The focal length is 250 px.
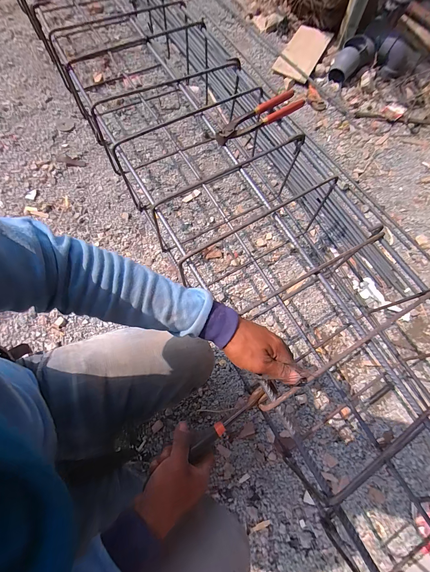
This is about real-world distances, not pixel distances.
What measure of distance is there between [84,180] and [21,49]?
735 millimetres

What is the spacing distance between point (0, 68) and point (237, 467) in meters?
1.70

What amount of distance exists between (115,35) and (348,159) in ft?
3.85

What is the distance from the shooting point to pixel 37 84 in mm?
1010

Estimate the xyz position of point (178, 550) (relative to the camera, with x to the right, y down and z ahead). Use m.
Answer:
(-0.047, 0.335, 0.316)

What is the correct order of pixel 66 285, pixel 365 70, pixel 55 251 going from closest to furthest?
pixel 55 251 < pixel 66 285 < pixel 365 70

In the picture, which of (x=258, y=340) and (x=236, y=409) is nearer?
(x=258, y=340)

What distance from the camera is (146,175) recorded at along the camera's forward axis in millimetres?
924

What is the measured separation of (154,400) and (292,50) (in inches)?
61.45

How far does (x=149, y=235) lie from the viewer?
861 millimetres

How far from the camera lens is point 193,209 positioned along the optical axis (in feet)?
2.94

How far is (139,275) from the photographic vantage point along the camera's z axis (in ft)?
1.00

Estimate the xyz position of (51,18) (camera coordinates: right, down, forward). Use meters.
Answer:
(-0.689, -1.126, 1.054)

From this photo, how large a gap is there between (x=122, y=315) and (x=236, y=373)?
0.51 meters

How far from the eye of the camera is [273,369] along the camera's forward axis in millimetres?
324

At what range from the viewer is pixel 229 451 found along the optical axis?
2.204 ft

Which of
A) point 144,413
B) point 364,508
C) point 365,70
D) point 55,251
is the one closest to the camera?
point 55,251

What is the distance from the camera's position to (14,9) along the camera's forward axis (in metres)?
1.06

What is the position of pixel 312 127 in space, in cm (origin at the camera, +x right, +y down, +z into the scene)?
(41.2, -67.4, 106.2)

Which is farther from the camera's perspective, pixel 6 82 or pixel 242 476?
pixel 6 82

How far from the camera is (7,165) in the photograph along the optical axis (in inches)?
35.52

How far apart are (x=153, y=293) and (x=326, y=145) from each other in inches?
42.38

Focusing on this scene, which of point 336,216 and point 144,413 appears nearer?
point 144,413
